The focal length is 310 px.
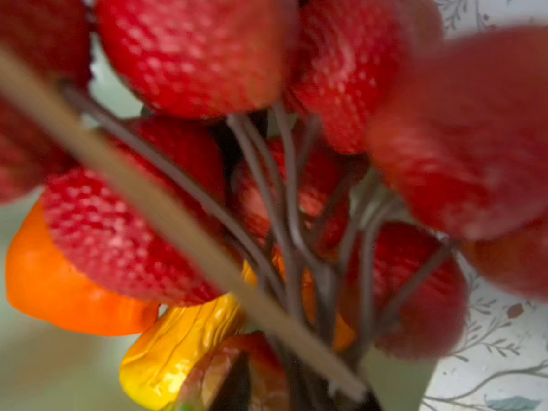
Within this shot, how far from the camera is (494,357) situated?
168 mm

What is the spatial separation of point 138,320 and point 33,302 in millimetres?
39

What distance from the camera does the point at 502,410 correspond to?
0.166m

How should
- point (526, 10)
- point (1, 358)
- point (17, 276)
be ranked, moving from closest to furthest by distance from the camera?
point (17, 276), point (1, 358), point (526, 10)

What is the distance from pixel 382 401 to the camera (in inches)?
4.57

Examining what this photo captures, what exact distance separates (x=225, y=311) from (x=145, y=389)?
0.157 feet

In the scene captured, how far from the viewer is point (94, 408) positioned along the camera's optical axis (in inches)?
6.57

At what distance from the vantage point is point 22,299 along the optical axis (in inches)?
5.27

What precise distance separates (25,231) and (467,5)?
0.262 m

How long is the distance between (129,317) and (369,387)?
10.6 centimetres

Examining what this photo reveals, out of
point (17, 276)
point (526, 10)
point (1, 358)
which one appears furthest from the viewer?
point (526, 10)

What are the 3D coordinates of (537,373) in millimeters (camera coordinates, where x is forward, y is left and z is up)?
(165, -145, -86)

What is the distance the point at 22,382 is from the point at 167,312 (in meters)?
0.072

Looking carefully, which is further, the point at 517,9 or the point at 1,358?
the point at 517,9

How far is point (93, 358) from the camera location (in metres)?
0.178

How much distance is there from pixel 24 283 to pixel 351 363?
12.6 cm

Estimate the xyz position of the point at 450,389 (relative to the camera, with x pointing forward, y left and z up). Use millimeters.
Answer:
(170, -98, -95)

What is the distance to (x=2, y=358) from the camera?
0.517 feet

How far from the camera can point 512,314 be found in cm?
16.9

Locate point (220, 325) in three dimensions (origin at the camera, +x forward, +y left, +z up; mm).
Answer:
(144, 23, -50)

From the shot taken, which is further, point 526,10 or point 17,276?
point 526,10

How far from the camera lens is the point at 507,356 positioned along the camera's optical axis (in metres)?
0.168

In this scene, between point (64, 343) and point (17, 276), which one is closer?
point (17, 276)
